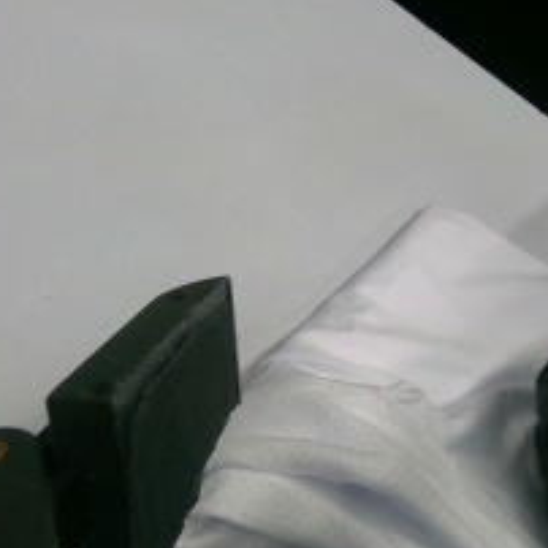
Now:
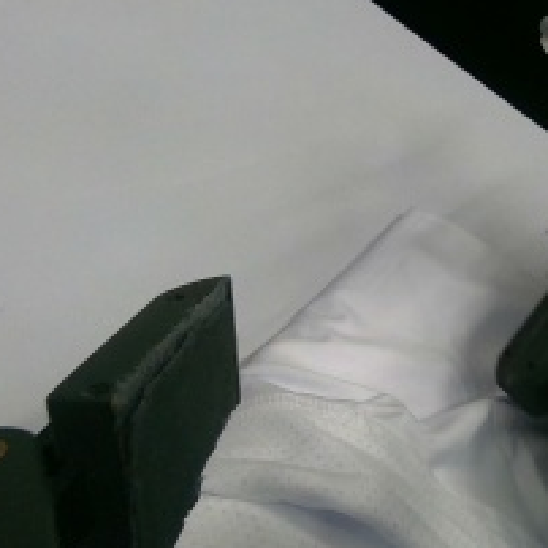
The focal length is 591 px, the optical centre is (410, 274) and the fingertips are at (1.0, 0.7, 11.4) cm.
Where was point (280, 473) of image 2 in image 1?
[309, 450]
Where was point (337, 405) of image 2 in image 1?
[360, 390]
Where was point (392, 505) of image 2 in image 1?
[411, 482]
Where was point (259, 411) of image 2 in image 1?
[288, 393]
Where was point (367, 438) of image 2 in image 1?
[388, 420]
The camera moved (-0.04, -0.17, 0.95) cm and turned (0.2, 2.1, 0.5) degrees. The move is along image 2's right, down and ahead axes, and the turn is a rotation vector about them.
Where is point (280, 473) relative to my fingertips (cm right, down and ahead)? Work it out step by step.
Match in image 1: (309, 450)
Lens distortion: small
Corrected for the turn = (309, 450) rotated by (-0.2, -2.1, -0.5) degrees = (288, 454)
Parallax in y = 454 - 473 = -19 px
Pixels from centre = 454 - 274 = 180 px
Depth = (focal length · move down - pixels from centre · move ahead) / parallax = (591 · (-0.17) - 180 · 0.95) / (-19) = (-100.47 - 171) / (-19) = -271.47 / (-19) = 14.3 cm
Right of the camera = (x - centre x) · depth / focal length = (280 - 410) · 14.3 / 591 = -3.1 cm
Down from the camera = (y - centre y) · depth / focal length = (473 - 274) · 14.3 / 591 = 4.8 cm
Offset = (right, down, depth) - fingertips = (-3.1, 4.8, 14.3) - (1.0, 0.7, 11.4) = (-4.1, 4.1, 2.9) cm
Between the fingers? no
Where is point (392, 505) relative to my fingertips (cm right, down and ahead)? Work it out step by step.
Match in image 1: (411, 482)
Lens distortion: small, but the parallax is too slight for a reliable depth
Estimated depth ≈ 14.4 cm
Right of the camera = (x - centre x) · depth / focal length = (392 - 410) · 14.4 / 591 = -0.4 cm
Down from the camera = (y - centre y) · depth / focal length = (505 - 274) · 14.4 / 591 = 5.6 cm
Offset = (right, down, depth) - fingertips = (-0.4, 5.6, 14.4) - (1.0, 0.7, 11.4) = (-1.4, 4.9, 3.0) cm
Between the fingers? no
